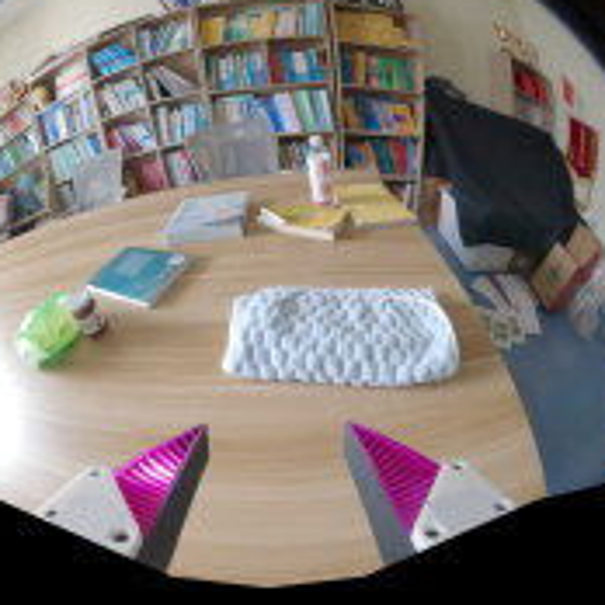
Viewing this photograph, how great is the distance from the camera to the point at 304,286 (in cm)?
53.9

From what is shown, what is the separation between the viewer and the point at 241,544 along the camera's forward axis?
0.850 feet

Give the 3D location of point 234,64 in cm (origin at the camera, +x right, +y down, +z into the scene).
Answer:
(-37.4, -152.9, 145.0)

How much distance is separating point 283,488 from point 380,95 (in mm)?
2210

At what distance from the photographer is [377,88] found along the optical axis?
1.587 metres

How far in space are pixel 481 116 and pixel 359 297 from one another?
205.6cm

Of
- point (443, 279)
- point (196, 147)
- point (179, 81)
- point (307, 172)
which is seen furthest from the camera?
point (179, 81)

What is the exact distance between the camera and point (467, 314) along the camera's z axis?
1.708 ft

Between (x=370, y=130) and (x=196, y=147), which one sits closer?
(x=196, y=147)

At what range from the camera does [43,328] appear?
444 millimetres

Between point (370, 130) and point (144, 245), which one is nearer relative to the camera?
point (144, 245)

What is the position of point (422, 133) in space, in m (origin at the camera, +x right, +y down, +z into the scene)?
(0.872, -1.174, 1.769)

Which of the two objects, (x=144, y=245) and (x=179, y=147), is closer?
(x=144, y=245)

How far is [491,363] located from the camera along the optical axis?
43.4 centimetres

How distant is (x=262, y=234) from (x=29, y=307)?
708 mm

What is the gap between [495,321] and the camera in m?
1.460

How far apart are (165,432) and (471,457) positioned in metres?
0.428

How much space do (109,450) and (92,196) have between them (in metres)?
2.142

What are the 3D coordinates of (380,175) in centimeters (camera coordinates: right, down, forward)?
(58.8, -92.1, 203.7)

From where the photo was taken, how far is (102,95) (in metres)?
1.368

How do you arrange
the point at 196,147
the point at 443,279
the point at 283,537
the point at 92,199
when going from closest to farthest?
the point at 283,537 → the point at 443,279 → the point at 196,147 → the point at 92,199

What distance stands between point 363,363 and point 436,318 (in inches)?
5.96

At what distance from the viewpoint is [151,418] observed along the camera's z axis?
385mm
